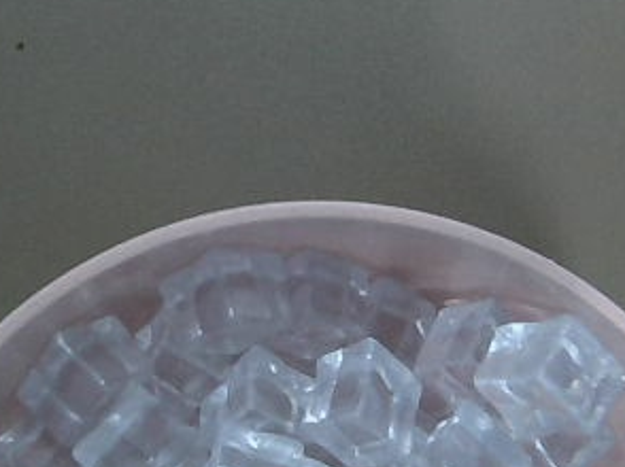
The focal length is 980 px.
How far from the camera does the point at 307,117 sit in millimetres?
302

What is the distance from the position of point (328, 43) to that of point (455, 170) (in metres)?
0.055

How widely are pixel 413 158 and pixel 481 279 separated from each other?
81 millimetres

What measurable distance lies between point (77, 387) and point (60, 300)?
0.040 m

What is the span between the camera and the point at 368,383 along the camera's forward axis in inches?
9.64

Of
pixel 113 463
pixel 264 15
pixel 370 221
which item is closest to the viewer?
pixel 370 221

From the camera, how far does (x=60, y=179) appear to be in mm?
295

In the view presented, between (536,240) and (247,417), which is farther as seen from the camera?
(536,240)

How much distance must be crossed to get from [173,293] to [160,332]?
11 millimetres

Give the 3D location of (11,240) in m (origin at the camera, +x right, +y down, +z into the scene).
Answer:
(-0.092, 0.002, 0.294)

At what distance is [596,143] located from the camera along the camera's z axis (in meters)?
0.311

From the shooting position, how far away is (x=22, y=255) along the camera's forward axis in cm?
29.4

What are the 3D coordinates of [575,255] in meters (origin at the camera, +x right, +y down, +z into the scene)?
(0.081, 0.007, 0.312)

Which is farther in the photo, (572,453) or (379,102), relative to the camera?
(379,102)

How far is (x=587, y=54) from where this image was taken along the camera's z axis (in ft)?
1.020

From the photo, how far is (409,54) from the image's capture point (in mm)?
305

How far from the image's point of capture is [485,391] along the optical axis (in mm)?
235

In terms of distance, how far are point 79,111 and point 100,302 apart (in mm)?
89

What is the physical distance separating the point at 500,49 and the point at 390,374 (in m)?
0.117

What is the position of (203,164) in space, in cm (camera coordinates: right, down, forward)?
(-3.4, -2.1, 29.9)

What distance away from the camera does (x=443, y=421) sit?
248mm

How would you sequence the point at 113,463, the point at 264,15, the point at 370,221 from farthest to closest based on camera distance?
the point at 264,15
the point at 113,463
the point at 370,221

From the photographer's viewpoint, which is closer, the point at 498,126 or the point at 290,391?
the point at 290,391
